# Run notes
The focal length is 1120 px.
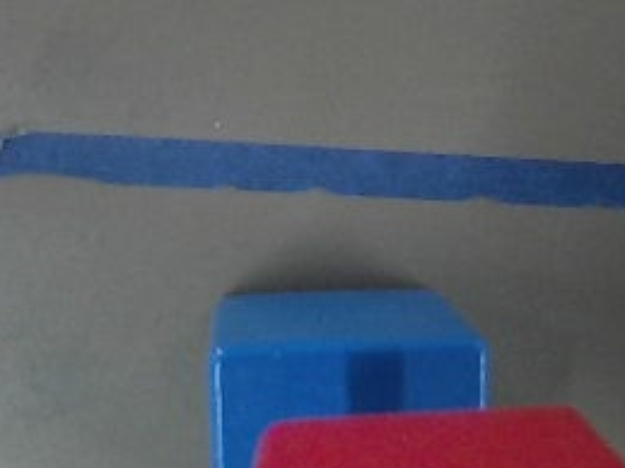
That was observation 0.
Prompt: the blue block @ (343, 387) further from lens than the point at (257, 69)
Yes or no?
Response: No

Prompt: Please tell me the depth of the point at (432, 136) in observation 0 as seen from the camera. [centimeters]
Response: Roughly 23.9 cm

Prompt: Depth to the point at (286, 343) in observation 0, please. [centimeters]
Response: Roughly 19.7 cm

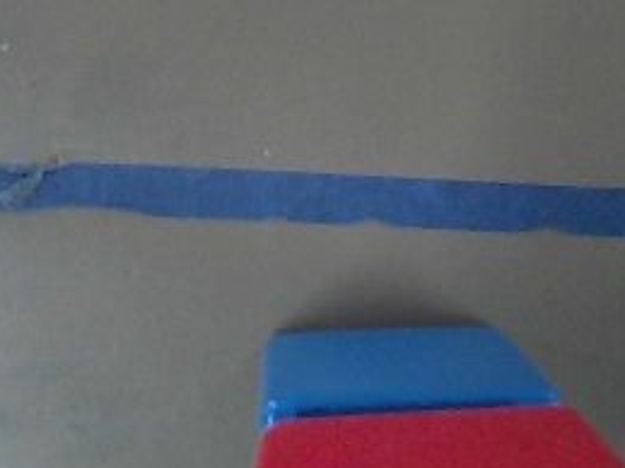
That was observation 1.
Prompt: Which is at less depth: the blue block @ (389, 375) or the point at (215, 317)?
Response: The blue block @ (389, 375)

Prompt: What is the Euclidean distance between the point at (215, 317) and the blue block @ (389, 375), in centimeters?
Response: Roughly 4.8 cm

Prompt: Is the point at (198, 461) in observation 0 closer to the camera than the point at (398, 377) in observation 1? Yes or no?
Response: No

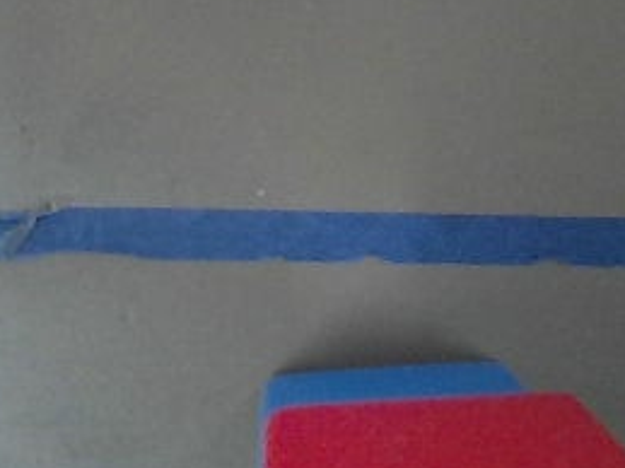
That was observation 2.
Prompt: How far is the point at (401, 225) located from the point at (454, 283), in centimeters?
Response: Roughly 1.6 cm

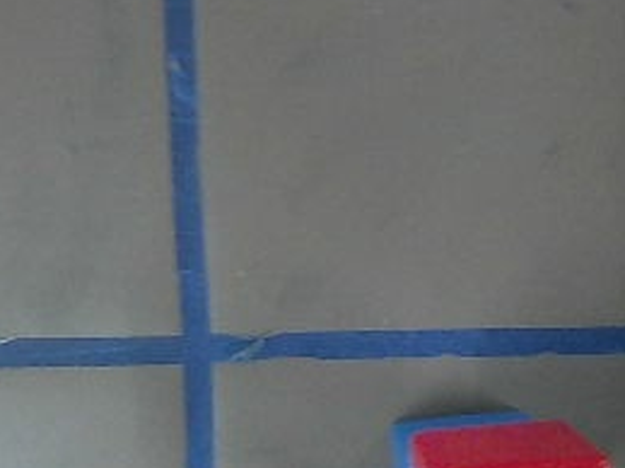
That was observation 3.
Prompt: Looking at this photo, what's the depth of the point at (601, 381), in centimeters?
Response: Roughly 38.9 cm

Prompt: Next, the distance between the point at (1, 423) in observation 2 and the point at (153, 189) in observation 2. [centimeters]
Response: Roughly 5.6 cm

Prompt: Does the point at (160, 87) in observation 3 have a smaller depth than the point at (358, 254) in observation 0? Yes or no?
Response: No

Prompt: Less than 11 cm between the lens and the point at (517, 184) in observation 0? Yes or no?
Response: No

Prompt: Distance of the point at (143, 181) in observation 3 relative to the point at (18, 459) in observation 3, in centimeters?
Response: Roughly 10.4 cm

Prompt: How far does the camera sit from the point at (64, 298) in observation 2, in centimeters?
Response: Roughly 21.9 cm

